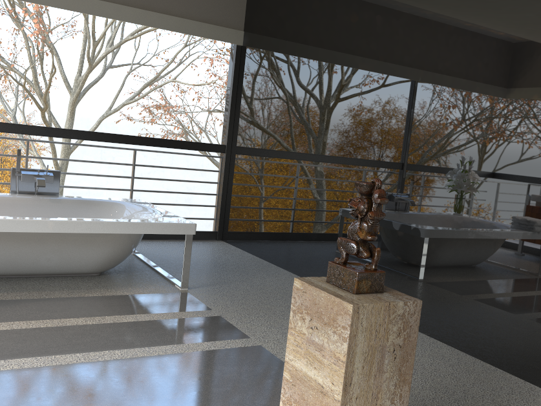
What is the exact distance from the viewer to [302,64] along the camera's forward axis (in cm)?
523

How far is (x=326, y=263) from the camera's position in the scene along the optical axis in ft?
15.7

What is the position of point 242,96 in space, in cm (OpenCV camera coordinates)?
(-30, -116, 623)

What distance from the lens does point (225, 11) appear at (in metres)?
6.13

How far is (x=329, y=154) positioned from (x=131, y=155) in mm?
3586

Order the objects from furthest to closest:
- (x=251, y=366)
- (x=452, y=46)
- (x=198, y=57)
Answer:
1. (x=198, y=57)
2. (x=452, y=46)
3. (x=251, y=366)

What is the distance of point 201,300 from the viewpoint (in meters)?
4.04

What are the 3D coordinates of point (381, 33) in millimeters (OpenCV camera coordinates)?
(837, -1273, 4325)

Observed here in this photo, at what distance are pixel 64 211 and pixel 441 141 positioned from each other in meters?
3.09

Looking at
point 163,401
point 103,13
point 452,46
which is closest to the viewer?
point 163,401

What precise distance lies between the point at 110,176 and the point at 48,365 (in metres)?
6.45

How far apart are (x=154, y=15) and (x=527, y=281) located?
4.30 m

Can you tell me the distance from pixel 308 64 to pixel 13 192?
2794 mm

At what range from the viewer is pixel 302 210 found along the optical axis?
5.14 meters

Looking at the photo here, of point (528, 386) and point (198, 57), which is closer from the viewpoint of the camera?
point (528, 386)

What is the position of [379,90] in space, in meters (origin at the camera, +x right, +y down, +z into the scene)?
(0.82, -0.84, 4.32)

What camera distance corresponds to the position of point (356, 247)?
1898mm

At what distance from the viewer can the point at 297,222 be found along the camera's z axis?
5.21 metres

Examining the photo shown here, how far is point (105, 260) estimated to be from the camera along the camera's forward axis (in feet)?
14.0

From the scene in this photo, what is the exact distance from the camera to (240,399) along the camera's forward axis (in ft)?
8.42

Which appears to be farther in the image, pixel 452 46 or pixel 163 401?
pixel 452 46

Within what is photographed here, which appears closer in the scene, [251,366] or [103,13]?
[251,366]

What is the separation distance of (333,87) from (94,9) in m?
2.46
